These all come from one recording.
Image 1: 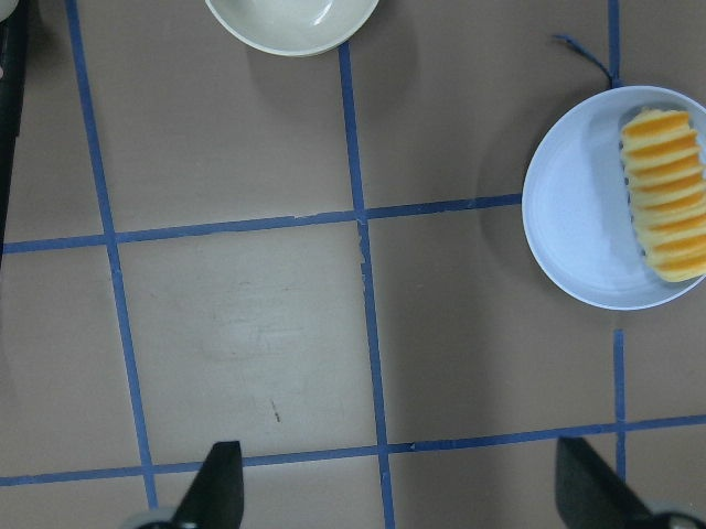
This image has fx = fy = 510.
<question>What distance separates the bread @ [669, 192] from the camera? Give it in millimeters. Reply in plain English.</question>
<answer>About 440 millimetres from the camera.</answer>
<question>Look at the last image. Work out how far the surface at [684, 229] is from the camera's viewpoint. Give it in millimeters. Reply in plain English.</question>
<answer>Roughly 443 millimetres from the viewpoint.</answer>
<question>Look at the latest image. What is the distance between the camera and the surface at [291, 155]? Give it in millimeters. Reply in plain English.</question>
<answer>Depth: 479 millimetres.</answer>
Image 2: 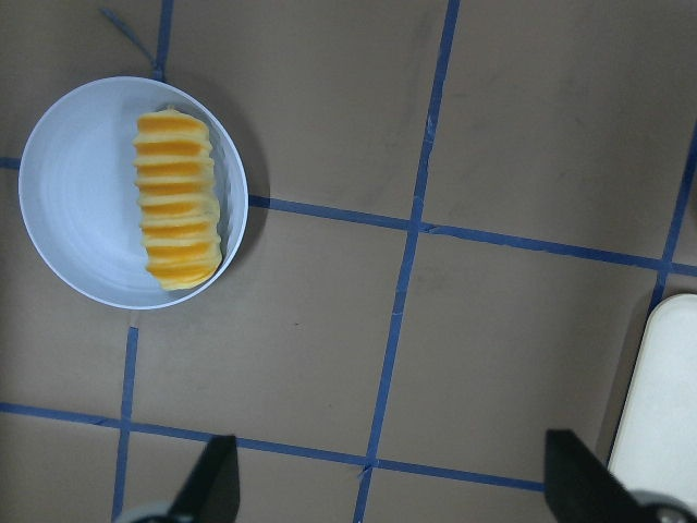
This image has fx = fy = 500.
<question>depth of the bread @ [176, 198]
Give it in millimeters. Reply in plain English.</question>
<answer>419 millimetres from the camera.</answer>
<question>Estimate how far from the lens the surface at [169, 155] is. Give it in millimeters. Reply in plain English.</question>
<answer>Approximately 416 millimetres.</answer>
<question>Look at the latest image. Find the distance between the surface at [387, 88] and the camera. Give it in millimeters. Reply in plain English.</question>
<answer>The depth is 445 millimetres.</answer>
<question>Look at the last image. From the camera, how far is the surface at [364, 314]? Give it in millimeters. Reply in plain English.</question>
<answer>481 millimetres, roughly.</answer>
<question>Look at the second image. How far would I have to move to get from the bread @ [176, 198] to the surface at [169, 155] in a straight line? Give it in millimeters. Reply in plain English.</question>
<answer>~36 millimetres</answer>
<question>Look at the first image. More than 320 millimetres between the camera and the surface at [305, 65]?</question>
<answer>Yes</answer>
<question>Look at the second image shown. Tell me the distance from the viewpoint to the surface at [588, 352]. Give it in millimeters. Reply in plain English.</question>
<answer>486 millimetres.</answer>
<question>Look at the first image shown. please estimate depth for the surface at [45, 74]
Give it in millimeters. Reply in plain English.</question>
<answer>469 millimetres or so.</answer>
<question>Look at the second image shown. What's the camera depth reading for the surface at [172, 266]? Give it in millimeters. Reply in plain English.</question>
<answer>Roughly 429 millimetres.</answer>
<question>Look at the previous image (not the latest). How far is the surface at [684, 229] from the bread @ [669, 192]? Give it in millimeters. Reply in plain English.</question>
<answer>Roughly 36 millimetres in a straight line.</answer>
